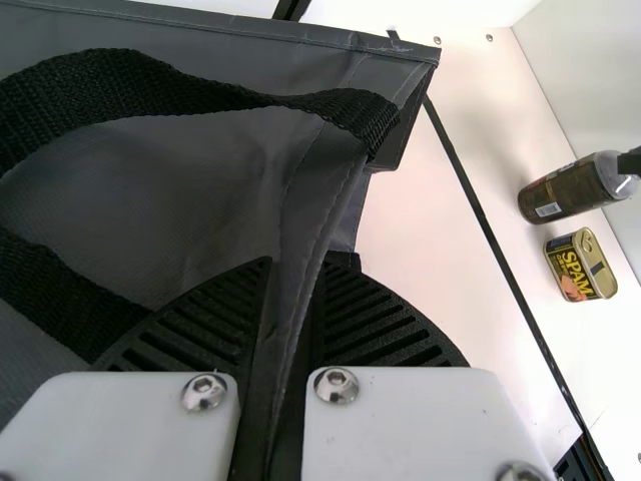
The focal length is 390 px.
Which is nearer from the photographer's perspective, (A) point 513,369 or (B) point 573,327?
(A) point 513,369

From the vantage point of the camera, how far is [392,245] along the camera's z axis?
45.0 cm

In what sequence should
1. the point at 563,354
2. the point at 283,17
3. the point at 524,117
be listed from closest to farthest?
1. the point at 283,17
2. the point at 563,354
3. the point at 524,117

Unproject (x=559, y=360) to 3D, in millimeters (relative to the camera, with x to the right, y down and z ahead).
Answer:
(323, 170, 524)

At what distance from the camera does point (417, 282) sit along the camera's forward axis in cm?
45.2

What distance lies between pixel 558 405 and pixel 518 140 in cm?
39.2

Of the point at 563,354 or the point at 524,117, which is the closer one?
the point at 563,354

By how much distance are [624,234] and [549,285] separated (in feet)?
0.760

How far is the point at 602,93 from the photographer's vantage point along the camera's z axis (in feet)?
2.064

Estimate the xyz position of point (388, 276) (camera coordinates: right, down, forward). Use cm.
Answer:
(7.5, 4.6, 43.6)

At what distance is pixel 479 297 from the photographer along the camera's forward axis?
1.605ft

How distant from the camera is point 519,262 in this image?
1.783 ft

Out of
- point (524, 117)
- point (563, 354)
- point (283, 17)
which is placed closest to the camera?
point (283, 17)

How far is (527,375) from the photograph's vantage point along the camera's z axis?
48.9cm

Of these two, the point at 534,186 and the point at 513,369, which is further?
the point at 534,186

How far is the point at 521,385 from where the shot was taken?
1.574 feet

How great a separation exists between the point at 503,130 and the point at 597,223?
0.787ft

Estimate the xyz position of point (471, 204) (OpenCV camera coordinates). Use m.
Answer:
(0.205, -0.040, 0.531)

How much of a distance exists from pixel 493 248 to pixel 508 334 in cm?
11.4

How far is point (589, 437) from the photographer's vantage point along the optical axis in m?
0.507

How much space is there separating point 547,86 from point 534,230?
299mm

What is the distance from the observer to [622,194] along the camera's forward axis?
1.559 feet

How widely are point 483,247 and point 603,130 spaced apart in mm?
340
